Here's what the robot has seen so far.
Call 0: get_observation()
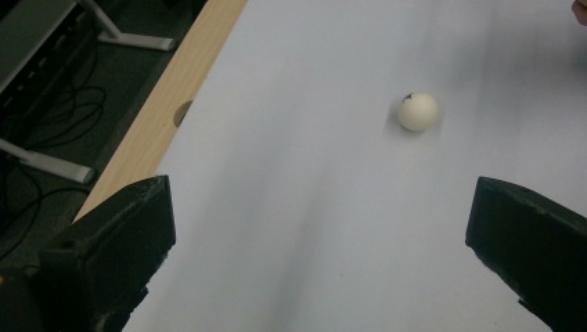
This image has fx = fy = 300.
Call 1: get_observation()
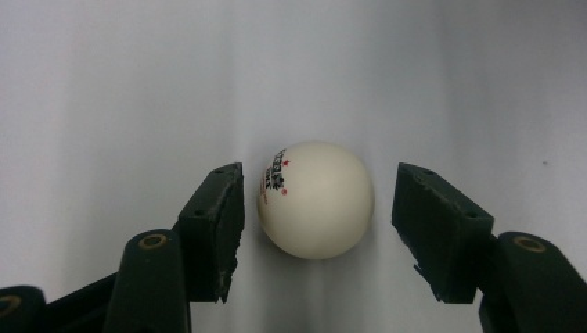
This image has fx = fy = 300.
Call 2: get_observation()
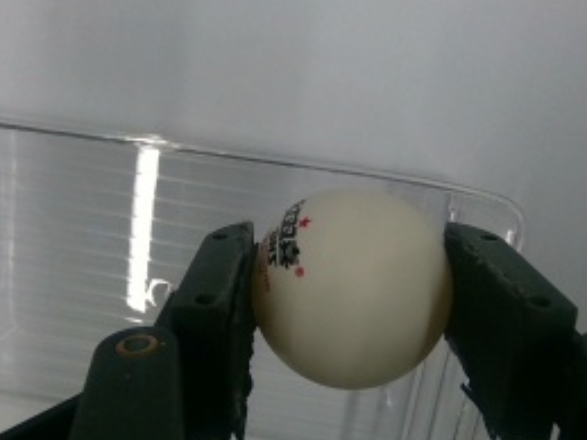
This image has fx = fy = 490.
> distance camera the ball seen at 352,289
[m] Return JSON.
{"estimate_m": 0.078}
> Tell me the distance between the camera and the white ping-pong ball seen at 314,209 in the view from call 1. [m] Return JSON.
{"estimate_m": 0.091}
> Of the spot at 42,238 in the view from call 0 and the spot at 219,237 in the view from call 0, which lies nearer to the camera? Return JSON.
{"estimate": "spot at 219,237 in the view from call 0"}
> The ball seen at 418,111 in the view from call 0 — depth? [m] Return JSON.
{"estimate_m": 0.298}
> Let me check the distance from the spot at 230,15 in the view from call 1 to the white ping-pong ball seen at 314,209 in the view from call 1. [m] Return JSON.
{"estimate_m": 0.108}
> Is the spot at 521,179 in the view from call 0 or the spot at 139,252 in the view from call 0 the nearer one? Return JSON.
{"estimate": "spot at 139,252 in the view from call 0"}
